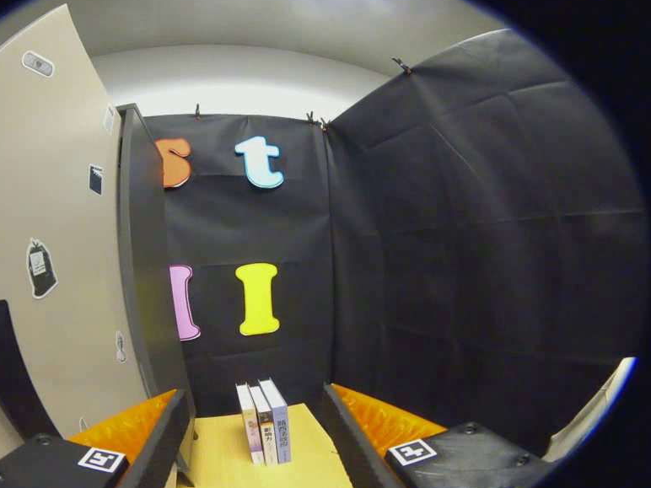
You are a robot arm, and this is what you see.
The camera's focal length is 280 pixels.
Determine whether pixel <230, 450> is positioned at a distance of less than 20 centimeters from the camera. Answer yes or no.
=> no
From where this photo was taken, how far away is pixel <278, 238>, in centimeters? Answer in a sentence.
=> Looking through the camera, pixel <278, 238> is about 105.2 centimeters away.
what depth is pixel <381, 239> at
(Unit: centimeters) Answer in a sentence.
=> Pixel <381, 239> lies at roughly 93.7 centimeters from the camera.
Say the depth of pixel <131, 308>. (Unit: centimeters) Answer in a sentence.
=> The range from the camera to pixel <131, 308> is 31.5 centimeters.
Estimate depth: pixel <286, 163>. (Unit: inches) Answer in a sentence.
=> From the lens, pixel <286, 163> is about 43.9 inches away.
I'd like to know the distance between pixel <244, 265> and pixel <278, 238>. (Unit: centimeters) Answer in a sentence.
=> The distance from pixel <244, 265> to pixel <278, 238> is 18.1 centimeters.
